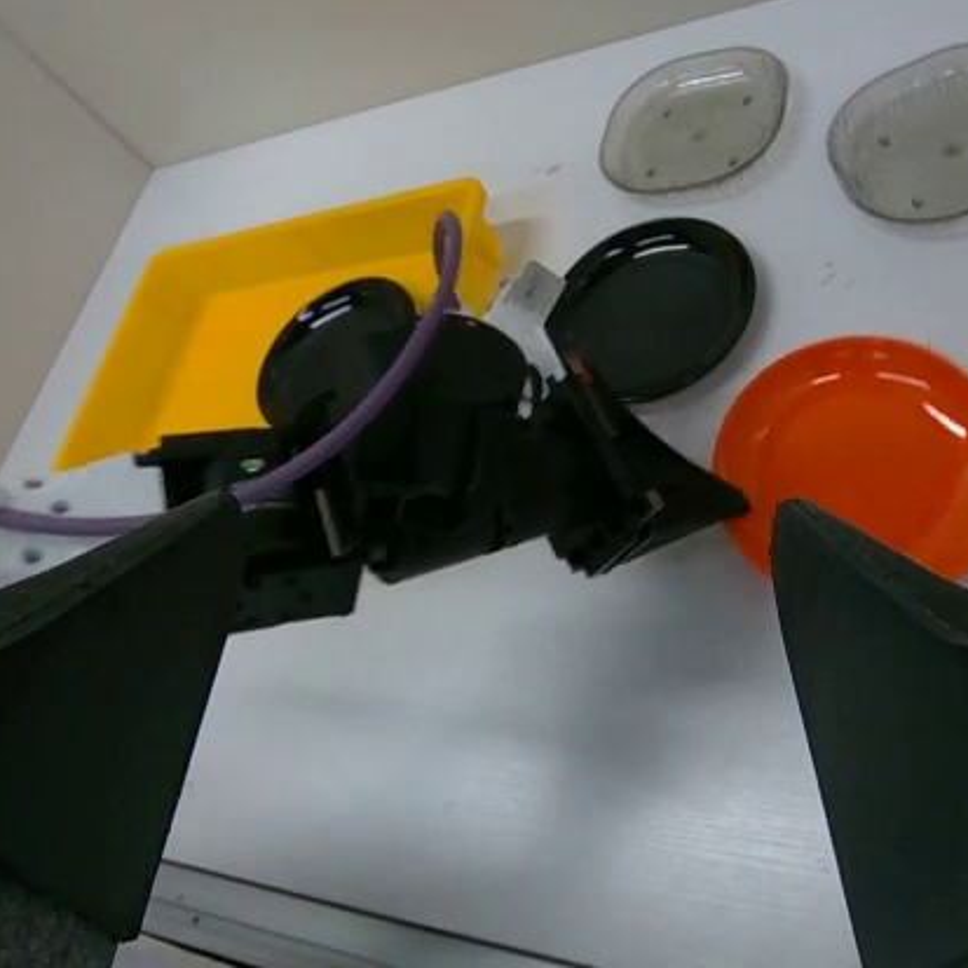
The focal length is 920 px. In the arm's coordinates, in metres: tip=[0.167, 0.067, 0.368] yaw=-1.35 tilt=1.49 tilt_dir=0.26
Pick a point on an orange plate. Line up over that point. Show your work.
Orange plate: pixel (875, 430)
Where the gripper would land: (896, 848)
Gap right in the image ≈ 0.032 m, ignoring height (the point only appears left of the landing spot because of the viewpoint)
Gap up in the image ≈ 0.210 m
Image right, in the arm's axes = (cos(yaw), sin(yaw)) = (cos(-1.35), sin(-1.35)) = (0.219, -0.976)
Image up, in the arm's axes = (-sin(yaw), cos(yaw)) = (0.976, 0.219)
Move = gap right * image right + gap up * image up = 0.032 * (0.219, -0.976) + 0.210 * (0.976, 0.219) = (0.212, 0.015) m
New position = tip + move = (0.167, 0.067) + (0.212, 0.015) = (0.379, 0.082) m
Length of the move = sqrt(0.212^2 + 0.015^2) = 0.213 m
Lined up before moving (within 0.02 m)? 0.213 >= 0.02, so no
